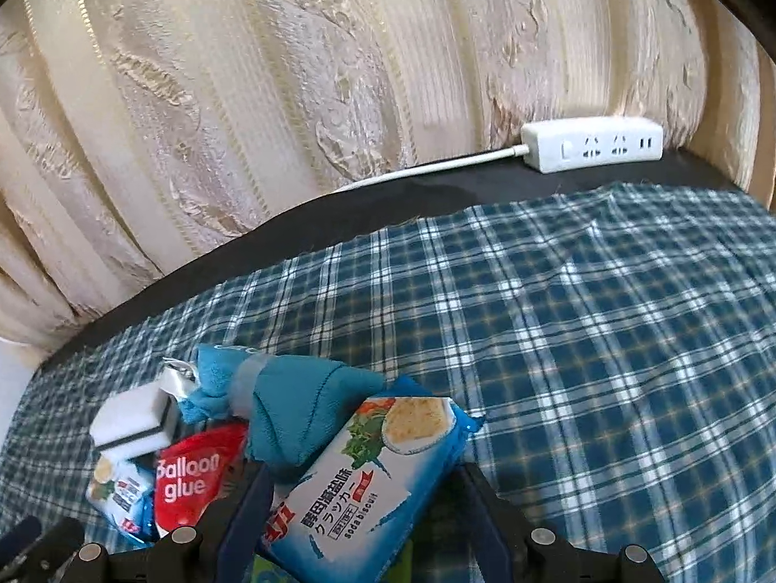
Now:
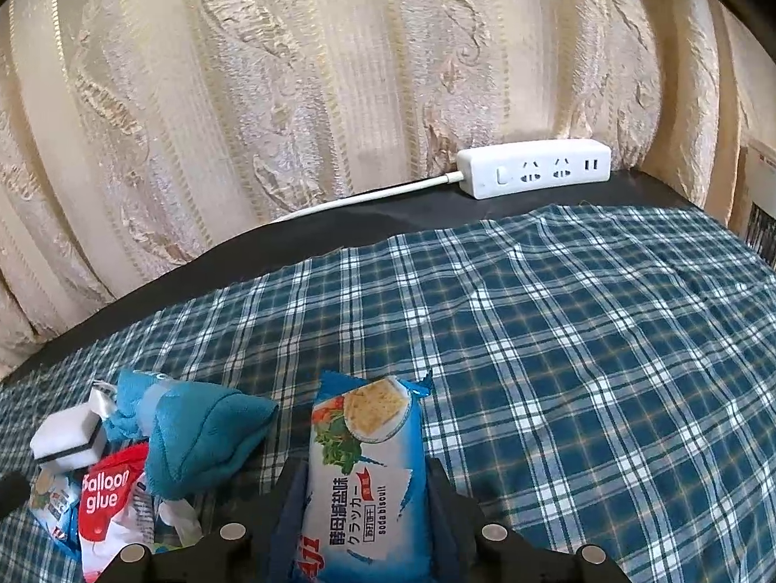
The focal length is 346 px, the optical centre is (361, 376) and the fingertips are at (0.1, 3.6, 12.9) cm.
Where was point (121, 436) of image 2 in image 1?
[201, 417]
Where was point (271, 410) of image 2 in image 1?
[382, 384]
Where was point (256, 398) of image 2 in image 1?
[363, 371]
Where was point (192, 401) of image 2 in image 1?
[299, 376]
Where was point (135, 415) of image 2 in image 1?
[226, 394]
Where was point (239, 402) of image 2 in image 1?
[350, 376]
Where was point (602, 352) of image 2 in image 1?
[681, 331]
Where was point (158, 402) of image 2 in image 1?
[257, 379]
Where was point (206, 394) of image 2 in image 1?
[313, 369]
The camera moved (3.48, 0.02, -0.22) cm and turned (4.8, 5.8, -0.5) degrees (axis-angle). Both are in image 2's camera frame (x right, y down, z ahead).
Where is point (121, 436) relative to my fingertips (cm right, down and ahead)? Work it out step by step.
Match in image 1: (201, 417)
Lens distortion: too large to triangulate
Depth: about 15.7 cm
Right of the camera: about -13.5 cm
Down from the camera: about 3.4 cm
From the fingertips = (right, down, depth) - fingertips = (-13.5, 3.4, 15.7) - (0.1, 3.6, 12.9) = (-13.6, -0.2, 2.8) cm
Between the fingers? no
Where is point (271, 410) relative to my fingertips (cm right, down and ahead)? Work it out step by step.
Match in image 1: (382, 384)
Lens distortion: small
Corrected for the turn = (382, 384) rotated by (-4.8, -5.8, 0.5) degrees = (347, 413)
Disparity in x = 347 - 271 = 76 px
Pixels from centre = 347 - 361 = -14 px
Depth = (focal length * move right - pixels from centre * move ahead) / disparity = (346 * 3.48 - (-14) * (-0.22)) / 76 = (1204.08 - 3.08) / 76 = 1201 / 76 = 15.8 cm
Right of the camera = (x - centre x) * depth / focal length = (271 - 361) * 15.8 / 346 = -4.1 cm
Down from the camera = (y - centre y) * depth / focal length = (410 - 376) * 15.8 / 346 = 1.6 cm
From the fingertips = (right, down, depth) - fingertips = (-4.1, 1.6, 15.8) - (0.1, 3.6, 12.9) = (-4.2, -2.0, 2.9) cm
Between the fingers? no
